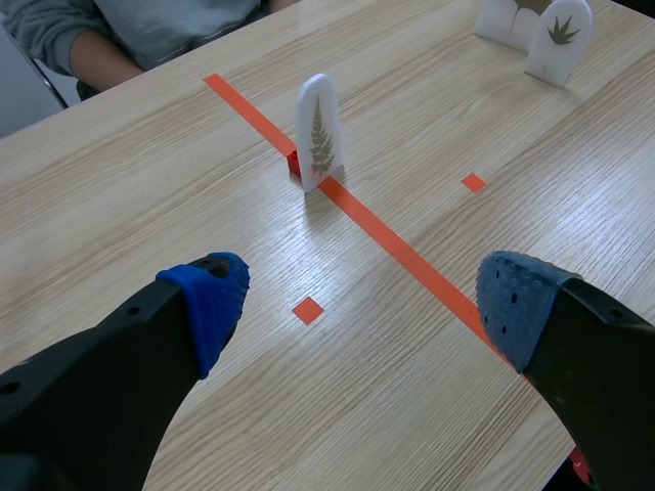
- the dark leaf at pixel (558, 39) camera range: 45.9 centimeters
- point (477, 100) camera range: 47.7 centimeters
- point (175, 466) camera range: 28.8 centimeters
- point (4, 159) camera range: 44.3 centimeters
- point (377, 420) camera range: 30.1 centimeters
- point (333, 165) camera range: 41.5 centimeters
